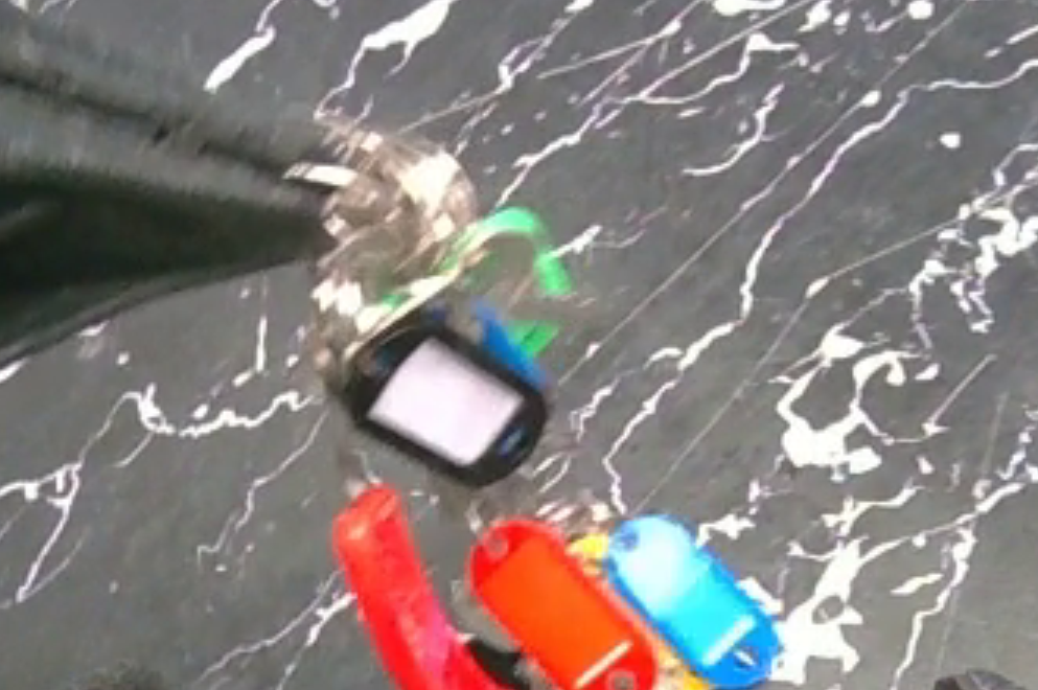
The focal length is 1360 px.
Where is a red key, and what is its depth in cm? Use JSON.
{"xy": [584, 644], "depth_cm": 29.1}
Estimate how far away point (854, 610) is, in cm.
33.3
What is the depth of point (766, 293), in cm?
37.1
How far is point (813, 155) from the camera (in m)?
0.386
